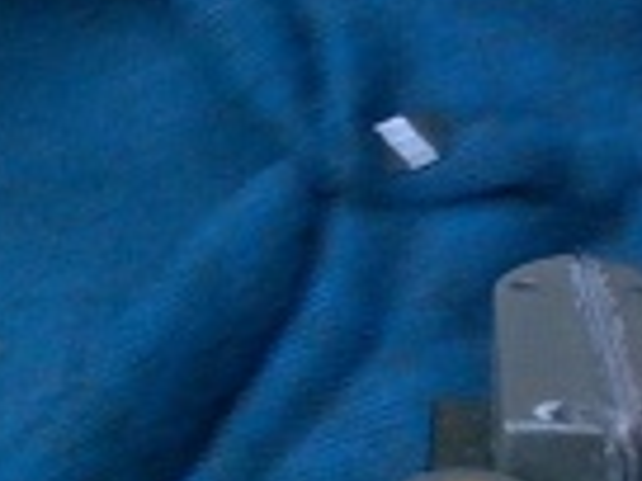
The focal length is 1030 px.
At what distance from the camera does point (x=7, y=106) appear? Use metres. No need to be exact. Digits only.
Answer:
0.25
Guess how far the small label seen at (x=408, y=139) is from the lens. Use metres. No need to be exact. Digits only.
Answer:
0.19
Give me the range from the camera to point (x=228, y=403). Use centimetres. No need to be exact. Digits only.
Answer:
19
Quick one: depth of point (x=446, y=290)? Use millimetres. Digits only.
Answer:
184
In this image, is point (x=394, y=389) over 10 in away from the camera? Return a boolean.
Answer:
False
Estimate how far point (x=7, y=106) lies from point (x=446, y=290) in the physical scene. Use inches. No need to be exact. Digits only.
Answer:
5
